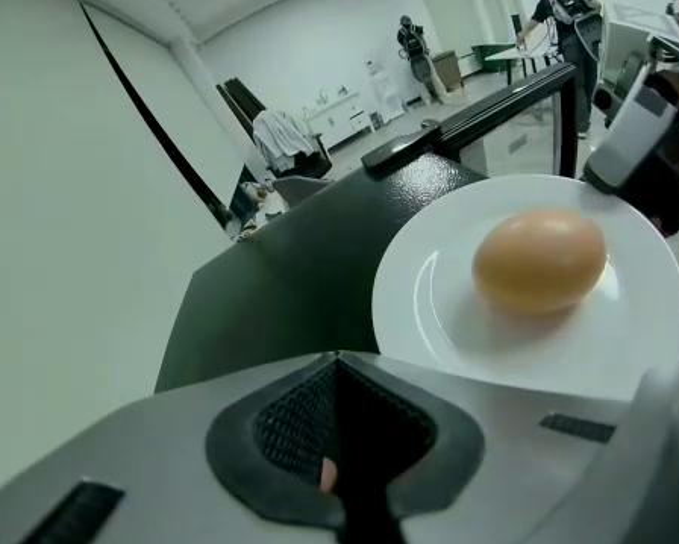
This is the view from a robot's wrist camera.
Query: What's the camera's distance to point column 190, row 53 (metres)?
Result: 1.64 meters
Query: Please tell me the depth of point column 402, row 196 as seen from the camera. Report lengths in metres.
Result: 0.20 meters
Query: From the camera, how far is point column 323, row 399 (metres)?
Result: 0.10 meters
Query: Which is the more distant of point column 322, row 37 and point column 397, row 90?
Result: point column 397, row 90
Query: Estimate the distance from the camera to point column 338, row 106. Report lengths in metres.
Result: 3.03 meters
